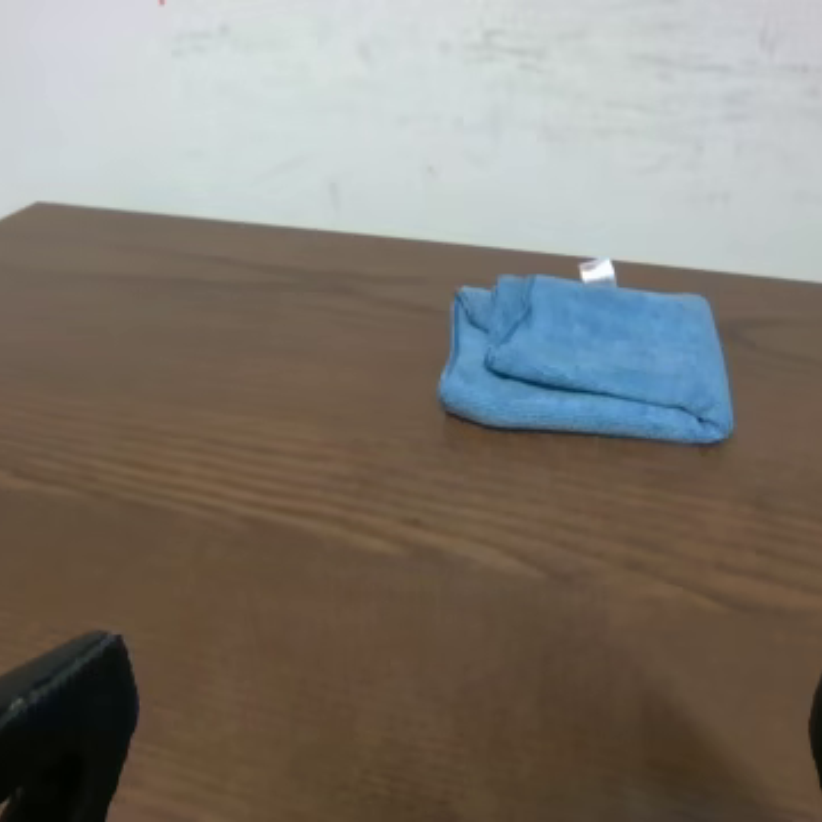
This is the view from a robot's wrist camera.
In the approach direction, what's the distance between the fingertips and the blue cloth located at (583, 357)? Answer in cm. Leave out the unit. -> 31.9
Compared with the jaws, is the blue cloth on the left or the right? -> right
